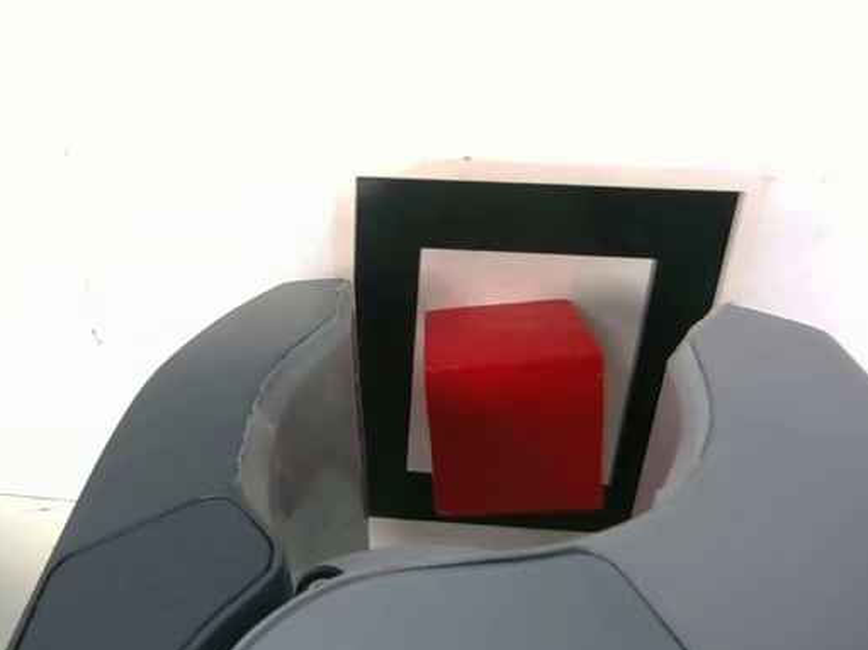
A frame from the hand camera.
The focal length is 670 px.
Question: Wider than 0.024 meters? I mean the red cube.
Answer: yes

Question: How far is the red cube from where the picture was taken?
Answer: It's about 0.149 meters away.

